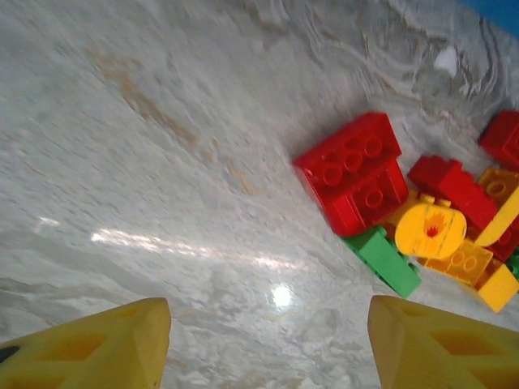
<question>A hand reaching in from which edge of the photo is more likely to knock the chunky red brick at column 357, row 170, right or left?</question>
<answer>right</answer>
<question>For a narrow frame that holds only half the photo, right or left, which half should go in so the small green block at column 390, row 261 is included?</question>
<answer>right</answer>
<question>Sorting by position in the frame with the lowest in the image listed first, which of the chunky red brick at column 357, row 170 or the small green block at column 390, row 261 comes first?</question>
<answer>the small green block</answer>
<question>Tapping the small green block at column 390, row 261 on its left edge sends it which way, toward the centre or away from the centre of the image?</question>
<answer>away from the centre</answer>
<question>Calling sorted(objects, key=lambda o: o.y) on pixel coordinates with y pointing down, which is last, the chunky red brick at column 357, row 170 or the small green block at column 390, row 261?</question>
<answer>the small green block</answer>
